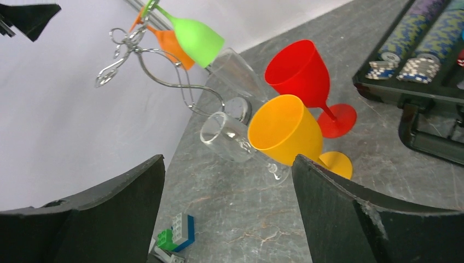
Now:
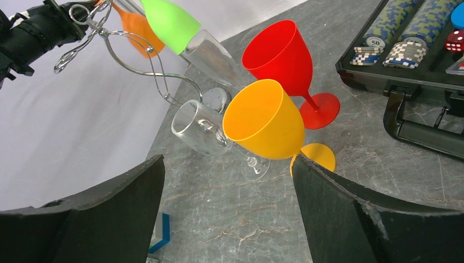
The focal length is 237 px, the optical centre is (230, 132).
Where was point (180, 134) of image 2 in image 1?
[209, 143]
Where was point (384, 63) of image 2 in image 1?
[398, 77]
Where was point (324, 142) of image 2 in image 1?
[342, 151]
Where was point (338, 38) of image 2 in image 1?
[355, 51]
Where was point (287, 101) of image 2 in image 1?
[307, 115]
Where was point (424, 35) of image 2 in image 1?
[436, 52]
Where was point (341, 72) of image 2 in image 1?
[357, 85]
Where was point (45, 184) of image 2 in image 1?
[81, 186]
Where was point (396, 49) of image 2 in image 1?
[409, 64]
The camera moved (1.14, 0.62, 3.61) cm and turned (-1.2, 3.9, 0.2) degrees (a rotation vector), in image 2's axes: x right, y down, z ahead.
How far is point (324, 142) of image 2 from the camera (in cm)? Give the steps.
In image 1: (342, 151)
Lens distortion: small
Corrected for the turn = (342, 151) rotated by (1.2, -3.9, -0.2) degrees = (323, 145)
Parallax in y = 145 - 142 = 3 px, too small to triangulate
Depth ≈ 37.7 cm
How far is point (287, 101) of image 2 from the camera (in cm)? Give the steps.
In image 1: (307, 115)
Lens distortion: small
Corrected for the turn = (307, 115) rotated by (1.2, -3.9, -0.2) degrees = (290, 110)
Parallax in y = 110 - 101 = 9 px, too small to triangulate
Depth ≈ 25.3 cm
